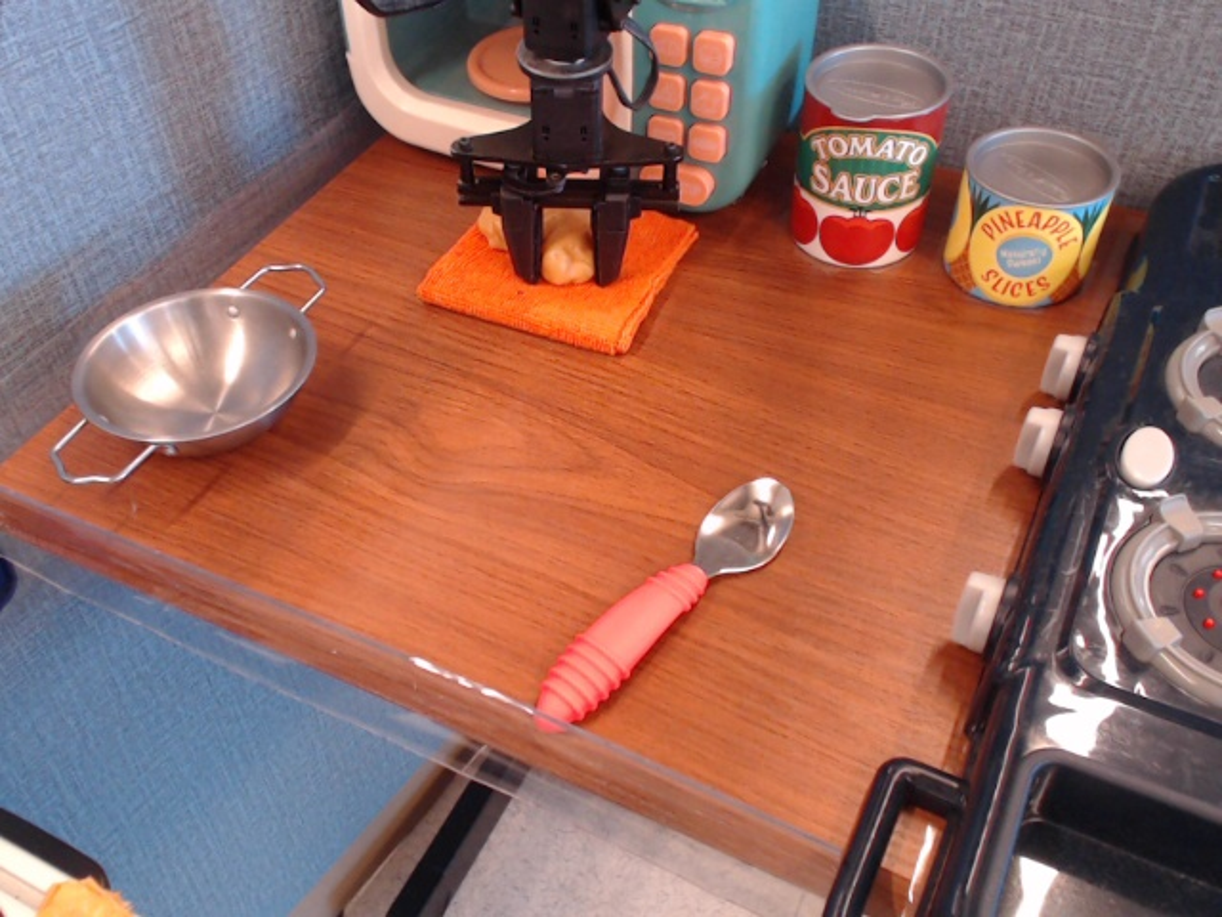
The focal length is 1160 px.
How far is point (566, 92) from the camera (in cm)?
48.3
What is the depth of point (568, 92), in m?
0.483
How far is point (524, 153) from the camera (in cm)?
51.0
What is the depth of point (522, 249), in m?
0.535
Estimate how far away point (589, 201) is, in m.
0.526
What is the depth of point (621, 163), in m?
0.507
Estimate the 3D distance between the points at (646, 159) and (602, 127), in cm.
3.4
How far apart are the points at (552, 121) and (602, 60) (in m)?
0.034
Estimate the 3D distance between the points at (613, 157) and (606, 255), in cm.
4.7
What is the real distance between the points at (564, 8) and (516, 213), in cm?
9.6
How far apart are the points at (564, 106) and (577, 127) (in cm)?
1.1
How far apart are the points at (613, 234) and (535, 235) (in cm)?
3.9
